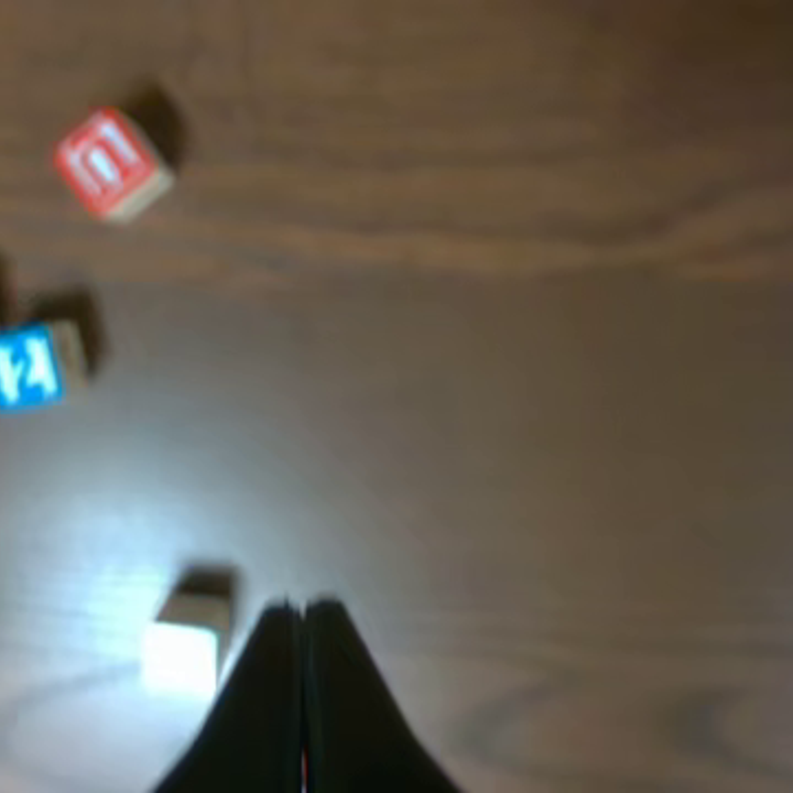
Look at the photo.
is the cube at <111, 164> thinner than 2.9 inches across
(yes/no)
yes
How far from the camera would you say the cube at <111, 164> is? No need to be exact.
About 11 inches.
